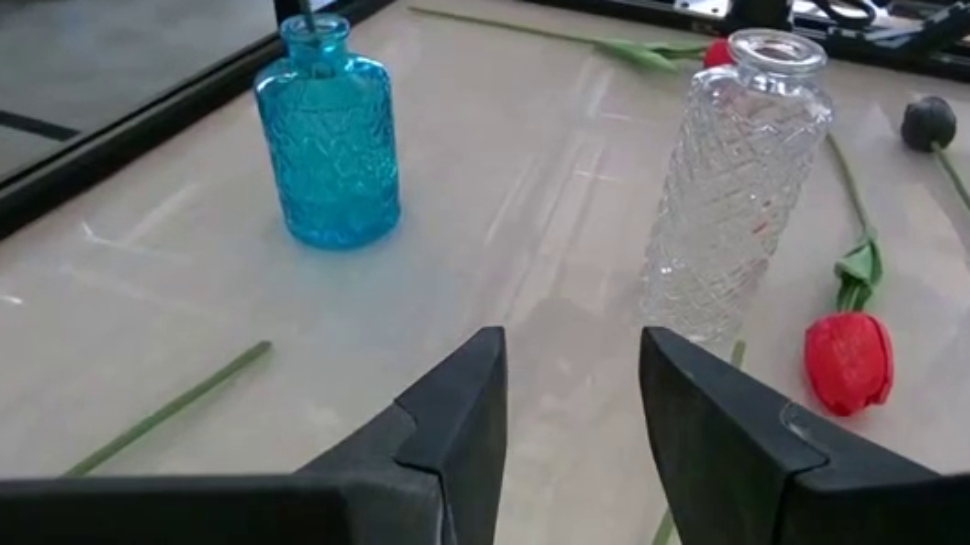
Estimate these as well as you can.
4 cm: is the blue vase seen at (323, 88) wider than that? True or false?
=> true
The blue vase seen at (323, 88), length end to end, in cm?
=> 10.7 cm
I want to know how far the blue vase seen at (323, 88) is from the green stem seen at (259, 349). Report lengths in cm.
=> 12.1 cm
